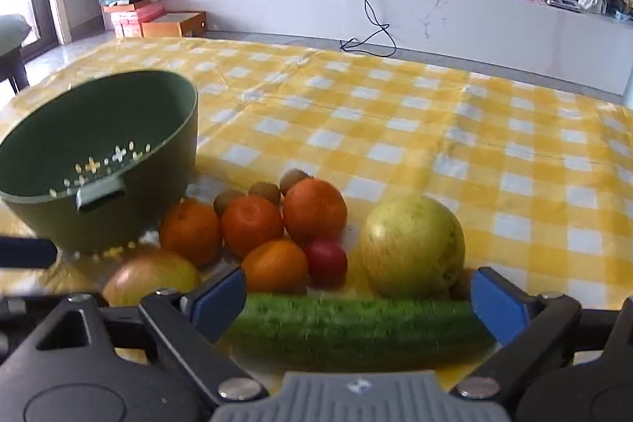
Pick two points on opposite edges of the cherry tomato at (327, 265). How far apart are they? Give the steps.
Real size ≈ 3.3 cm
Edges: (322, 240), (333, 288)
Size in the image = √((333 − 322)² + (288 − 240)²) = 49 px
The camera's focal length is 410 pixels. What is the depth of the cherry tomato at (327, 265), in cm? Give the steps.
Distance = focal length × real size / size in the image = 410 × 3.3 / 49 = 27.6 cm
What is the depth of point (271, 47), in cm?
62.0
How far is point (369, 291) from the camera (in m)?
0.259
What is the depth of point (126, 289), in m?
0.187
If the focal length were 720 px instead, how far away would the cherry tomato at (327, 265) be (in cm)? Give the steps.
Distance = focal length × real size / size in the image = 720 × 3.3 / 49 = 48.5 cm
